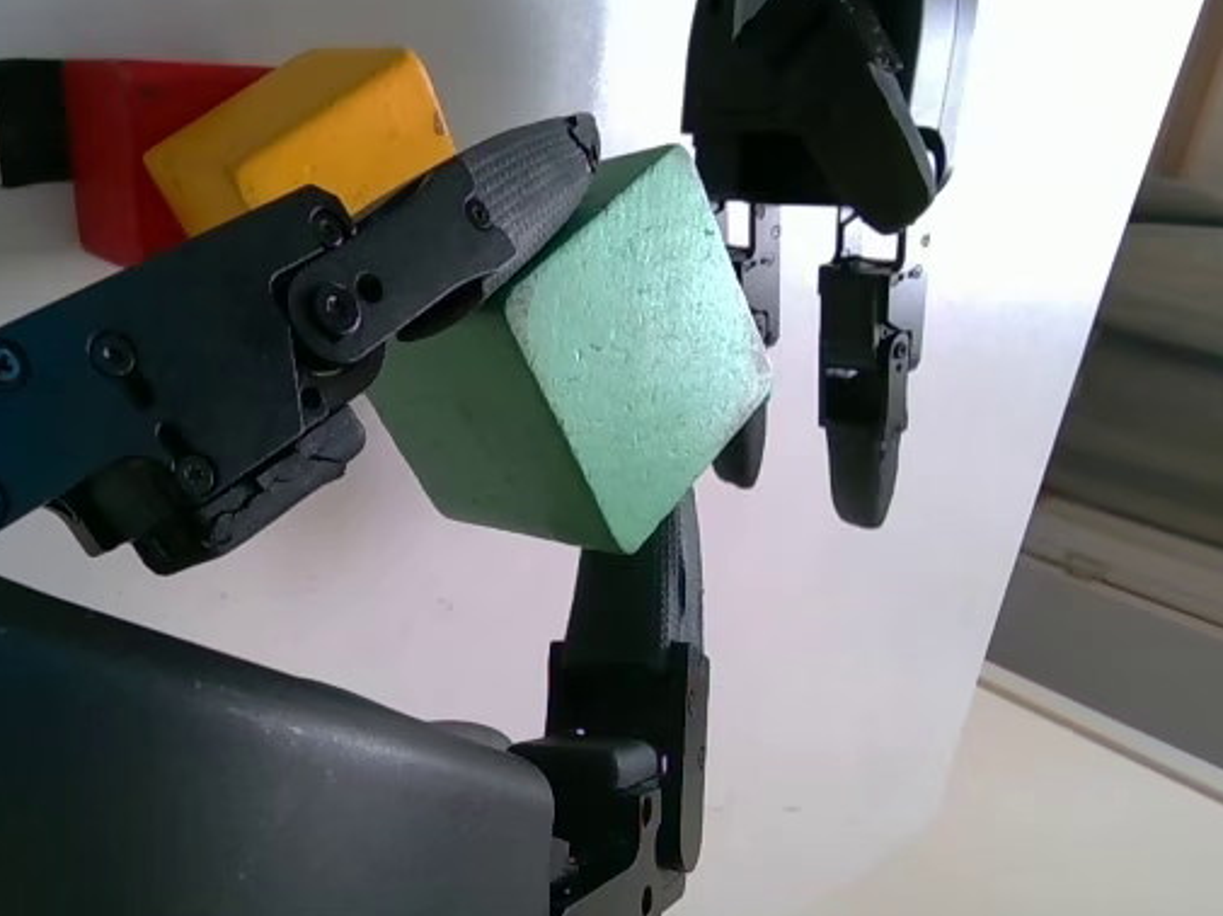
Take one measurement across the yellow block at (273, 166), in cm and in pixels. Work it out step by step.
Actual span ≈ 6.1 cm
Opposite edges: (182, 221), (425, 76)
Span in pixels = √((425 − 182)² + (221 − 76)²) = 283 px
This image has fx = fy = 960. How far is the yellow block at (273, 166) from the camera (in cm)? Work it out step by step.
Depth = focal length × actual span ÷ span in pixels = 960 × 6.1 ÷ 283 = 20.7 cm
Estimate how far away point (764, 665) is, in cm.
55.7
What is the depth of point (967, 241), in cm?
50.8
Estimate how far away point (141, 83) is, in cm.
20.6
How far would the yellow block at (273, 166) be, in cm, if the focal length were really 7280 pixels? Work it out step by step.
Depth = focal length × actual span ÷ span in pixels = 7280 × 6.1 ÷ 283 = 156.9 cm
